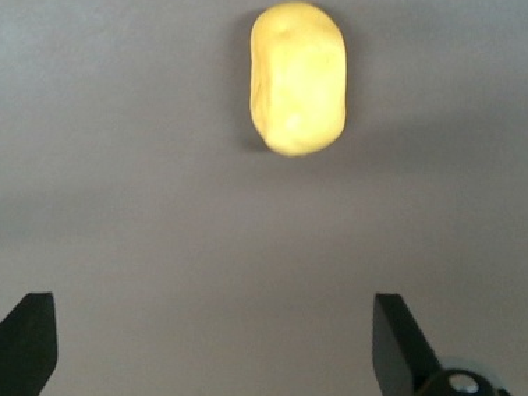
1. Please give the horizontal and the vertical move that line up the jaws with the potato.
3.9 centimeters right; 8.6 centimeters up
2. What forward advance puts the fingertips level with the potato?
around 15.8 centimeters
